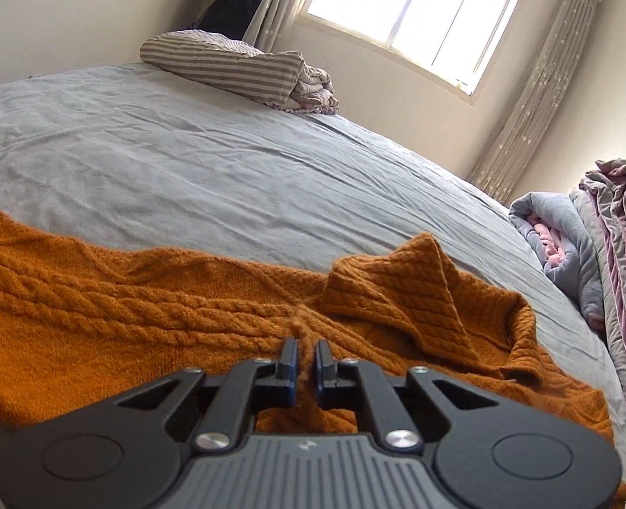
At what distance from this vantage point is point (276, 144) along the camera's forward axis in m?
0.561

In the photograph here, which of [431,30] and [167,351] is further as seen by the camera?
[431,30]

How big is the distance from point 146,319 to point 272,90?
0.775m

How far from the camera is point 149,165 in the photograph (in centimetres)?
32.2

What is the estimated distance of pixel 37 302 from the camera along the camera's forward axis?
0.446ft

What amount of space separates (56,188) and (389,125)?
218.8 cm

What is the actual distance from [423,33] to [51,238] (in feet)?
8.151

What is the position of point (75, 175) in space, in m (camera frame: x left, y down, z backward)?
(0.237, -0.082, -0.251)

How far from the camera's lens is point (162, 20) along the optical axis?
4.604 ft

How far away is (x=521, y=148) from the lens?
1846 mm

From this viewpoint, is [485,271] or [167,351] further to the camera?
[485,271]

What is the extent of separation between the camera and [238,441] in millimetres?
59

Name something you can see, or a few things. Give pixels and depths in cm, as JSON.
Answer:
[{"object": "collar", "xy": [415, 295], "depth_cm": 25.5}, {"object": "orange sweater", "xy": [138, 317], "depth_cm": 16.5}]

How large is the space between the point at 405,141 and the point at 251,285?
7.176ft

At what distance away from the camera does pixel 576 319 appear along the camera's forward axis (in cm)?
55.8

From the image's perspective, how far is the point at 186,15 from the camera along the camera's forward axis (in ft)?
5.170

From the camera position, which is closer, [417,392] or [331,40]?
[417,392]

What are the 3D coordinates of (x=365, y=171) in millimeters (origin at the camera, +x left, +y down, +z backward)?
(-111, -174, -653)
